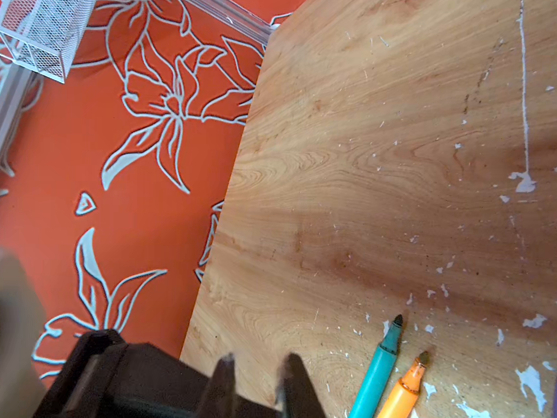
is the gripper right of the orange pen at 403,396? (yes/no) No
Which way — left or right — should the gripper slide to avoid the blue pen at 387,351? Left
Would the fingertips overshoot the orange pen at 403,396 if the gripper advanced 3.1 centimeters? (yes/no) No
